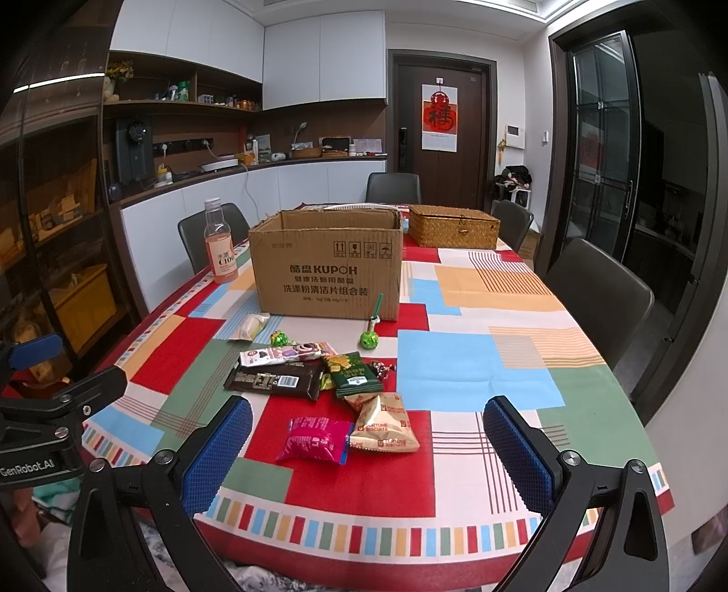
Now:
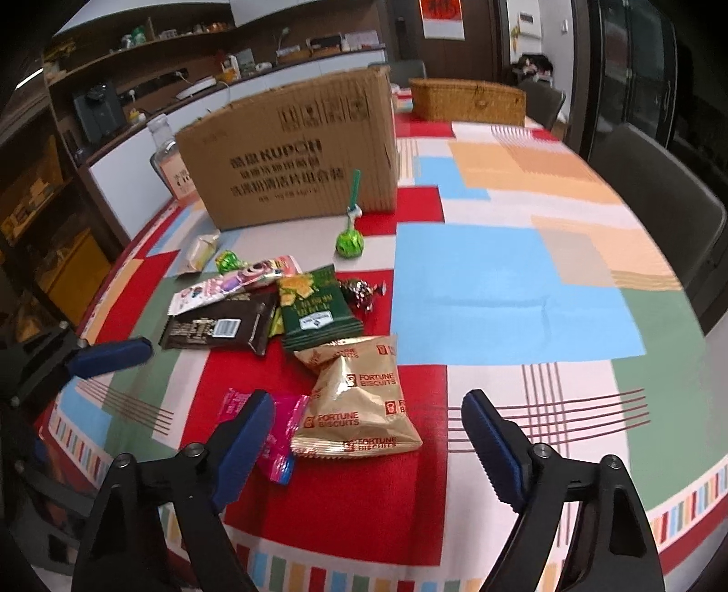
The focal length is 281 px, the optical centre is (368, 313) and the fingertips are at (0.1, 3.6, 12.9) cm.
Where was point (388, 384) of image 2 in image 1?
[401, 412]
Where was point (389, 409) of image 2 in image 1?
[402, 424]
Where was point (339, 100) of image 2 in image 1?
[375, 243]
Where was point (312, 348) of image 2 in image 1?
[356, 394]
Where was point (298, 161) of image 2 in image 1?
[339, 278]
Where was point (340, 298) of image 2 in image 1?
[369, 371]
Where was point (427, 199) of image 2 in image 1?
[417, 313]
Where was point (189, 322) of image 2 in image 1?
[254, 374]
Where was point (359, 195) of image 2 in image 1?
[379, 309]
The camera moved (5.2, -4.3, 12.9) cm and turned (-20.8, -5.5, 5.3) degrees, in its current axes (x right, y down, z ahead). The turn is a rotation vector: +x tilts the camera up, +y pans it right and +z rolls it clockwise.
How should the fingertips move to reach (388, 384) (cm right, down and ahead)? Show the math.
Match in image 1: (401, 412)
Lens distortion: too large to triangulate
Depth by eye ≈ 14.6 cm
Right of the camera = (x - centre x) · depth / focal length = (388 - 368) · 14.6 / 281 = 1.0 cm
Down from the camera = (y - centre y) · depth / focal length = (384 - 313) · 14.6 / 281 = 3.7 cm
Offset = (right, down, depth) - fingertips = (1.0, 3.7, 14.6) - (0.1, 3.6, 12.9) = (0.9, 0.1, 1.7) cm
Would closing now pinch that exact spot? no
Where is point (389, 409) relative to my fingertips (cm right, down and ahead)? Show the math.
Match in image 1: (402, 424)
Lens distortion: too large to triangulate
Depth by eye ≈ 13.8 cm
Right of the camera ≈ 1.1 cm
Down from the camera ≈ 4.9 cm
Offset = (right, down, depth) - fingertips = (1.1, 4.9, 13.8) - (0.1, 3.6, 12.9) = (1.0, 1.3, 0.9) cm
Would closing now pinch that exact spot? maybe
